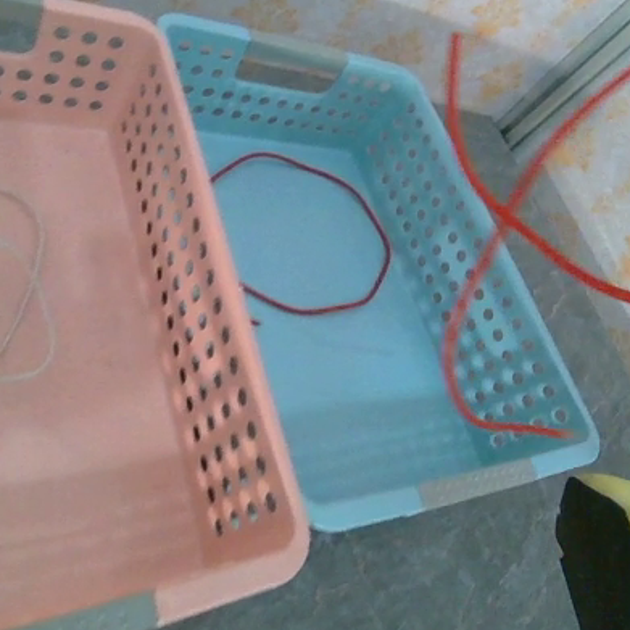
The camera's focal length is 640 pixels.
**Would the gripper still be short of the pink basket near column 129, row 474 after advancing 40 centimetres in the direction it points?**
No.

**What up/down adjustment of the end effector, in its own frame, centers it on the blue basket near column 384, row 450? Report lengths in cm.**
Move 18.9 centimetres down.

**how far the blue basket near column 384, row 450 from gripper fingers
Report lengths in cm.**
30.6 centimetres from the fingertips.

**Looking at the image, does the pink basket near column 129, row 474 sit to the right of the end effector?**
No.

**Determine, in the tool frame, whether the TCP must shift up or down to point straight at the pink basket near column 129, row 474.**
It's down in the gripper's frame.

